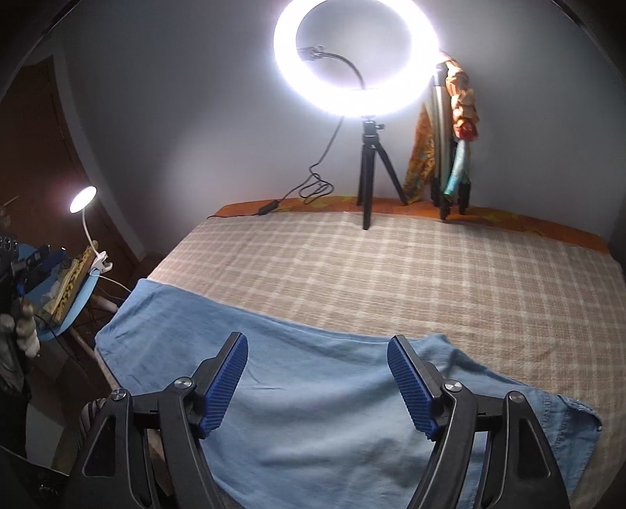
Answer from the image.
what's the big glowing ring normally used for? lighting for photos or video
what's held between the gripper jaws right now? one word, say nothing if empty nothing
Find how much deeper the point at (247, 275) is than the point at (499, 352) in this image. About 0.217 m
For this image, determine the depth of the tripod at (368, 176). About 0.416 m
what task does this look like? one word folding
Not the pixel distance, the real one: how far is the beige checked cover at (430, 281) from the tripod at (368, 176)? About 0.220 m
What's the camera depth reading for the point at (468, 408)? About 0.056 m
